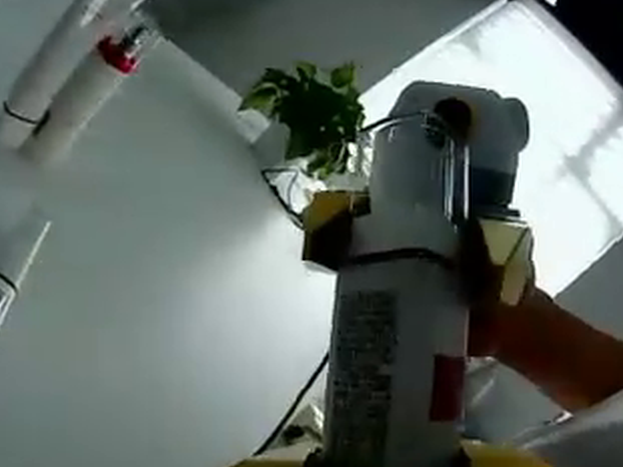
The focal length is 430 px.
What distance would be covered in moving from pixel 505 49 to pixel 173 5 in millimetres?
2551

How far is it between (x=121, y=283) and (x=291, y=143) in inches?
33.58

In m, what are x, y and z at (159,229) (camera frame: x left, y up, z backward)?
(0.179, 0.006, -0.474)

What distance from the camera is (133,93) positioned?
2.262 feet

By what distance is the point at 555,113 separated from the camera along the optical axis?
2.32 m

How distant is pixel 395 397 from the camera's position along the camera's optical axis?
0.09 meters

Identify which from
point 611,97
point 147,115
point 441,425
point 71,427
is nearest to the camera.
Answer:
point 441,425

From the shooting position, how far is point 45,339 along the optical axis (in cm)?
23.7

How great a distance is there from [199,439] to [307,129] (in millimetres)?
983

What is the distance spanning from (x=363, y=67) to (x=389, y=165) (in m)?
2.74

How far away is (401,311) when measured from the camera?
9.5 cm

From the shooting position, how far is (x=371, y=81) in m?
2.60

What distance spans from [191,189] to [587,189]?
2.50 meters

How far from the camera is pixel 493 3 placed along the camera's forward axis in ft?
7.99

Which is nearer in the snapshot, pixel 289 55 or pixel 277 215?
pixel 277 215

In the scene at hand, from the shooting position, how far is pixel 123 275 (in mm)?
362

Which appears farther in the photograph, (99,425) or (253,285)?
(253,285)

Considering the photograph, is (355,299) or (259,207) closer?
(355,299)

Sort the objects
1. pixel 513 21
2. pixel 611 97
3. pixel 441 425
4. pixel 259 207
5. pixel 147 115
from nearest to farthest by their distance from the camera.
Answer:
pixel 441 425, pixel 147 115, pixel 259 207, pixel 611 97, pixel 513 21

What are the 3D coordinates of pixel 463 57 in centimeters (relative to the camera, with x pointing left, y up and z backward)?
(-96.4, 118.2, -249.4)

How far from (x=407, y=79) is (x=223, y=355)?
253.2 cm

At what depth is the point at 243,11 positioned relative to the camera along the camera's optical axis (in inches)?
110.74

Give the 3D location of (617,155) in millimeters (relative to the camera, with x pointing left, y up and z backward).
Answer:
(-1956, 543, -2186)
